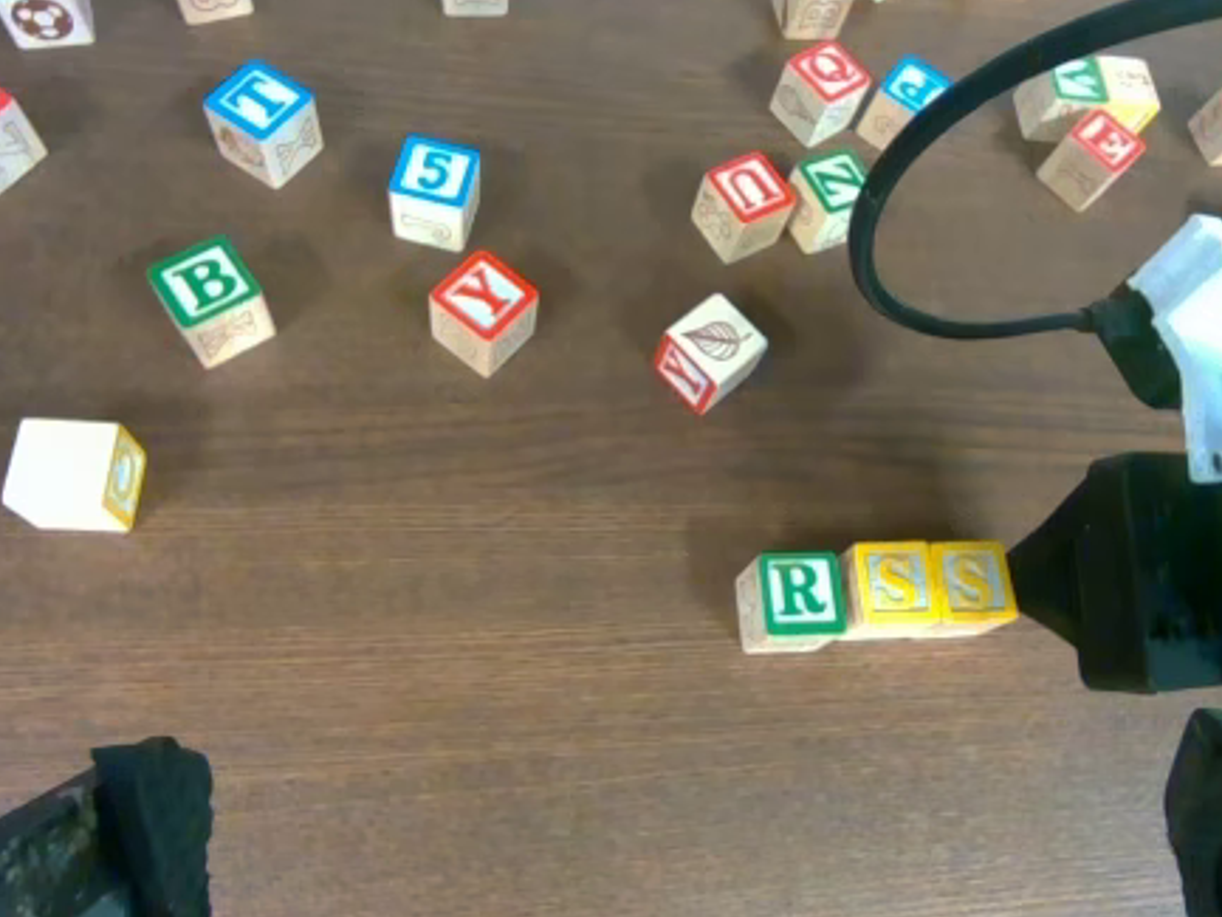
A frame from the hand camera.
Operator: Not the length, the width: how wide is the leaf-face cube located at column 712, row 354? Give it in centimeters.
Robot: Best guess: 4.0 centimeters.
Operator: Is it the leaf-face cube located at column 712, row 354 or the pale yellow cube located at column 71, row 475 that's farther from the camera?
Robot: The leaf-face cube is further away.
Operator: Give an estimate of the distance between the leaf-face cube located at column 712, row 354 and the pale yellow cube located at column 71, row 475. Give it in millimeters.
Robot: My estimate is 223 millimeters.
